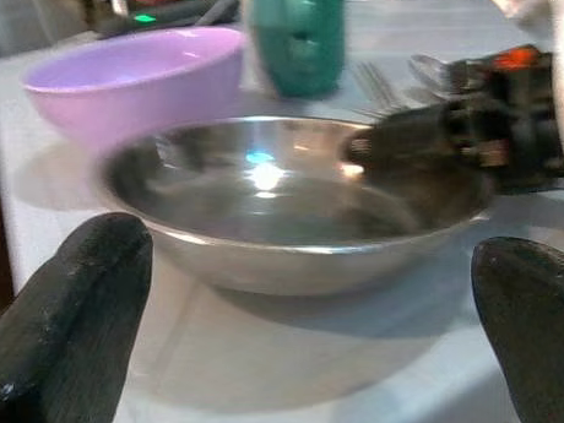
Guess how far pixel [36, 96] is from the lens.
Maybe 287 mm.
Need the closer of pixel [88, 96] and pixel [152, 5] to the camera.
I'd say pixel [88, 96].
What's the 3D distance pixel [342, 218] to the bowl at [298, 199]?
Straight line: 28 mm.
Looking at this photo, is pixel [262, 23] or the bowl at [298, 199] farther from where the picture was taken?
It would be pixel [262, 23].
